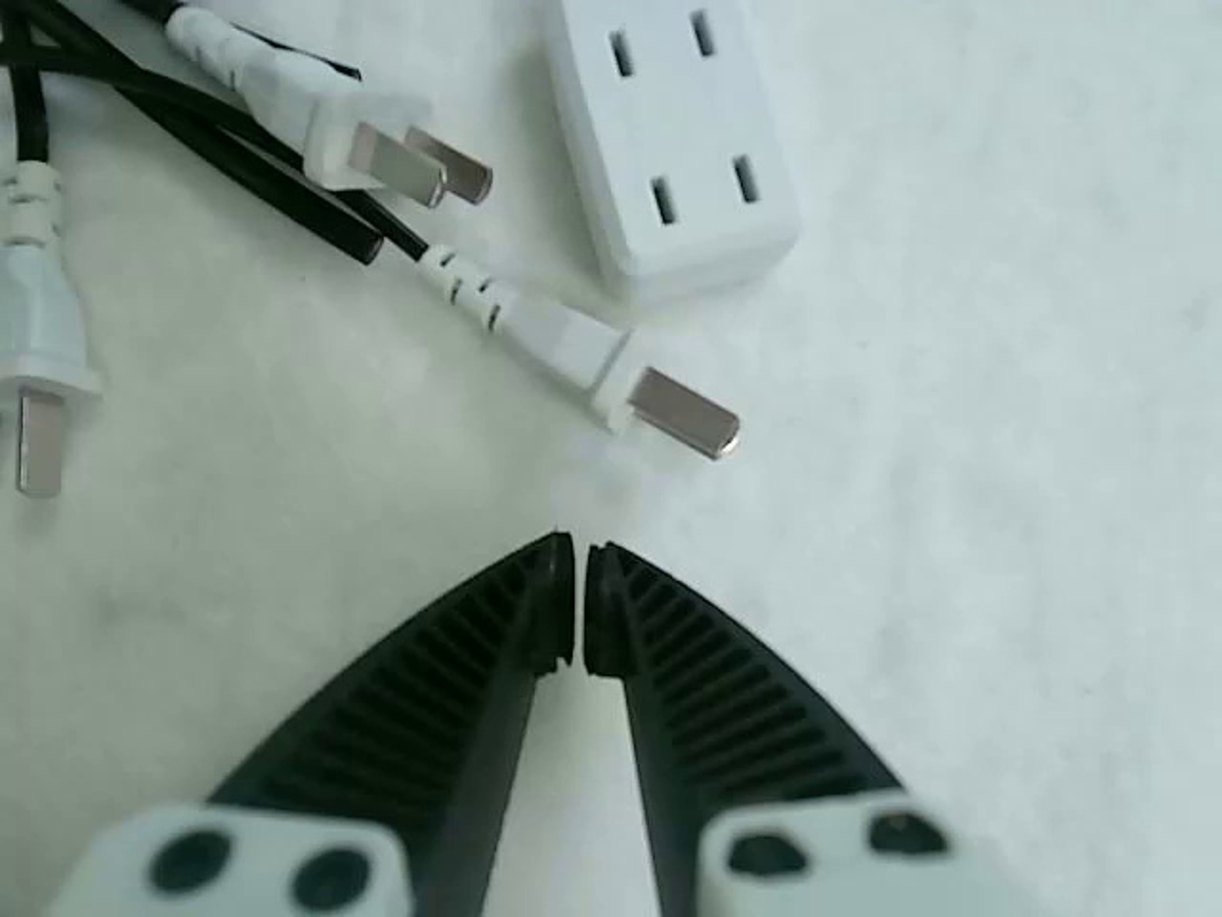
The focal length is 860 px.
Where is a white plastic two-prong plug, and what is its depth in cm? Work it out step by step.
Pixel: (358, 138)
Opposite edges: (215, 78), (487, 189)
Size in the image = sqrt((487 - 215)^2 + (189 - 78)^2) = 294 px
Physical size ≈ 4.7 cm
Depth = focal length * physical size / size in the image = 860 * 4.7 / 294 = 13.7 cm
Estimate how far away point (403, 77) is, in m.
0.143
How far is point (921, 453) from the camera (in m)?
0.141
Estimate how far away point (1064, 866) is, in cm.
13.6
